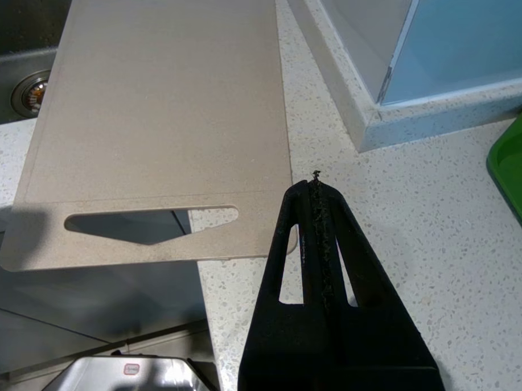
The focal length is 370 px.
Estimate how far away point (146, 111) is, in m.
0.384
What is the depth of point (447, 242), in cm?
32.2
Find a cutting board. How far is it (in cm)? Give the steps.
Position in the image: (160, 131)
Endpoints: (33, 135), (286, 135)
Apparent size = 286 − 33 = 253 px
Real size ≈ 25.6 cm
Distance = focal length × real size / apparent size = 370 × 25.6 / 253 = 37.4 cm
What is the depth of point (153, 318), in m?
0.879
